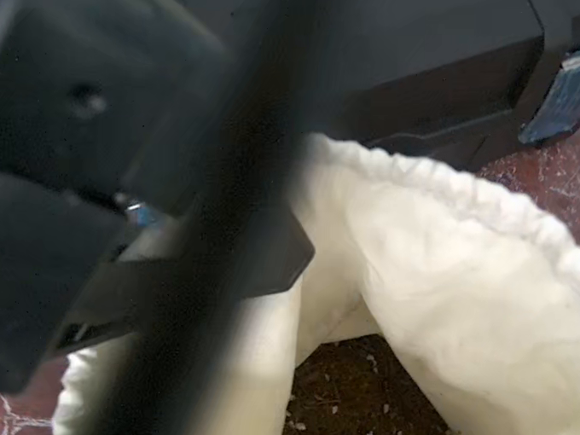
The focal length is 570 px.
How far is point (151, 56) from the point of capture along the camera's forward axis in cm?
6.6

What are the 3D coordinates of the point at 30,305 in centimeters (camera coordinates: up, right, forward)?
(-1.0, -3.0, 7.0)

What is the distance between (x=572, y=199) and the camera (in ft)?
1.505

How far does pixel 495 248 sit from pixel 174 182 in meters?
0.086

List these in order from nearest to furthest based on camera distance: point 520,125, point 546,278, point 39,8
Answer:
point 39,8
point 546,278
point 520,125

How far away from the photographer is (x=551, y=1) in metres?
0.306

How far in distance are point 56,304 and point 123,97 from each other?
0.081ft

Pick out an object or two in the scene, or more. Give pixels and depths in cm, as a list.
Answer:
- black toolbox [437, 13]: 30.1 cm

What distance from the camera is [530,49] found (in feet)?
1.043

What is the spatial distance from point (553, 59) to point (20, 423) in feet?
1.325

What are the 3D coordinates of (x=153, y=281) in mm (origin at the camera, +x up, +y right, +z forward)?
(-14, -29, 130)

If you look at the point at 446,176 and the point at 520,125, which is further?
the point at 520,125

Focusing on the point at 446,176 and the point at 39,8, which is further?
the point at 446,176

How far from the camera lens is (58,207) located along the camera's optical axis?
6.6 cm

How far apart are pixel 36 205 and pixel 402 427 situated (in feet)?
1.229

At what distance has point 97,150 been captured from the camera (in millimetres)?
67

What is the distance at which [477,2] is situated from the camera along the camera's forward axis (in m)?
0.303

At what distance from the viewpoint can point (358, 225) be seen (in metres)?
0.172
